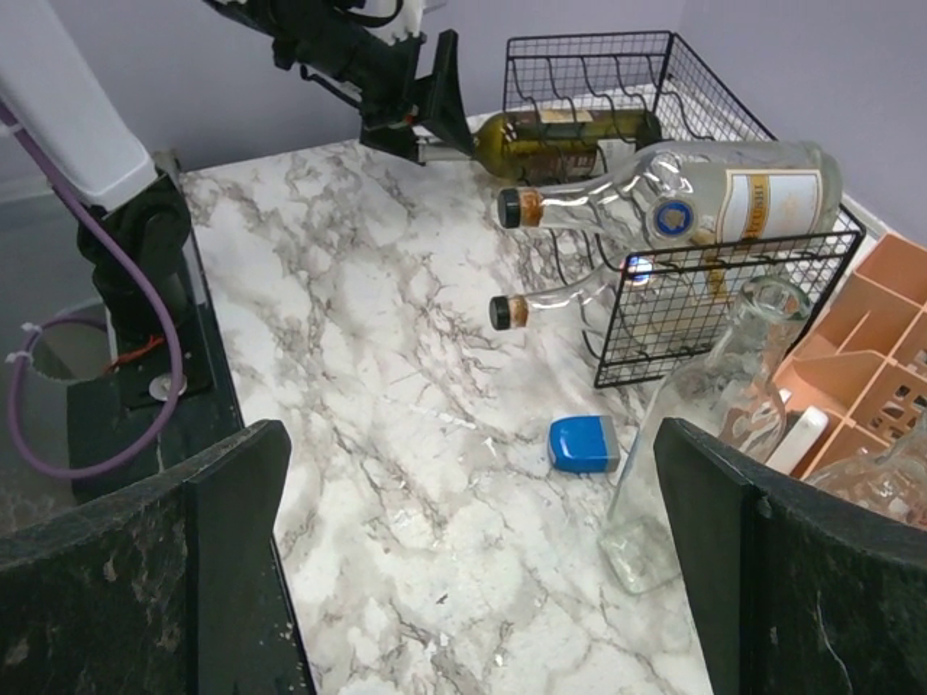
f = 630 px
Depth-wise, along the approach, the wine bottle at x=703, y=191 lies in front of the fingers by 29 cm.
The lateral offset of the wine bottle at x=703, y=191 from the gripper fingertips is 15 cm right.
